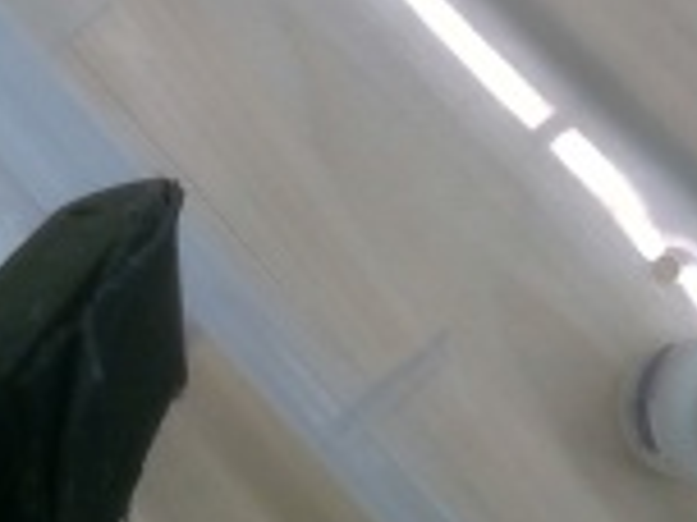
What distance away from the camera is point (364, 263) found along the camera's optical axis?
0.774ft

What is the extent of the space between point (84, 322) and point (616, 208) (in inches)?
6.94

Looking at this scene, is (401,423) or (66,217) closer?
(66,217)

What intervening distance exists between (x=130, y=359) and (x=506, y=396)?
6.06 inches

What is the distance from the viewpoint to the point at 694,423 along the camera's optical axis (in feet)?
0.579

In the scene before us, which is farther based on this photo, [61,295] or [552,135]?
[552,135]

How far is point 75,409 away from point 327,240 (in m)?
0.162

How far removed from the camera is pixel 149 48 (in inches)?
9.70

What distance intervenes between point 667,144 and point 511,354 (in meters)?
0.063

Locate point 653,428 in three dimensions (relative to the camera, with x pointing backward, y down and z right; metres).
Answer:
(-0.189, 0.032, 0.058)

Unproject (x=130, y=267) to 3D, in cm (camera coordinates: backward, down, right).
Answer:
(-8.6, 0.0, -1.8)

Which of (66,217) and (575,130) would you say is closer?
(66,217)

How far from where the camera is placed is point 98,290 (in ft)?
0.268

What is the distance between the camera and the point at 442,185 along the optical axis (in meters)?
0.236

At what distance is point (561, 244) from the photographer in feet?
0.762

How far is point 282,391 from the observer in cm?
23.4

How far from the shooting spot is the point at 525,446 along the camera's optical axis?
22.8cm

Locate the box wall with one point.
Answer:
(204,290)
